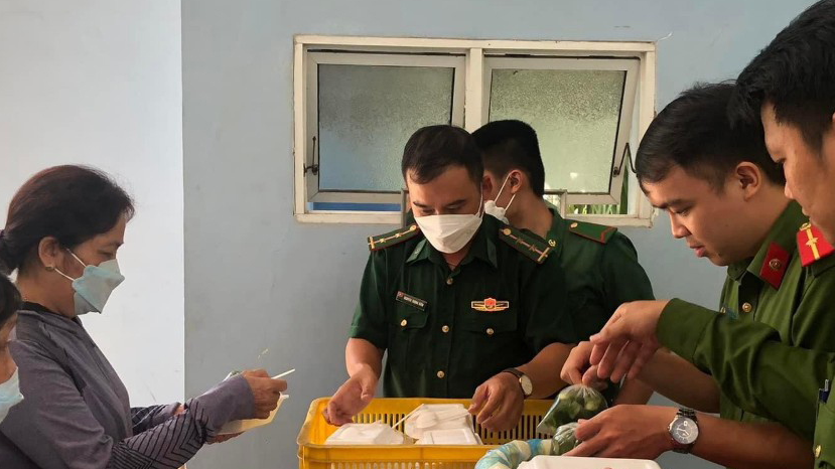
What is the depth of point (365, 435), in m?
1.664
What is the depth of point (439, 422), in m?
1.729
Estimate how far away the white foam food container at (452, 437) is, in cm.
161.3
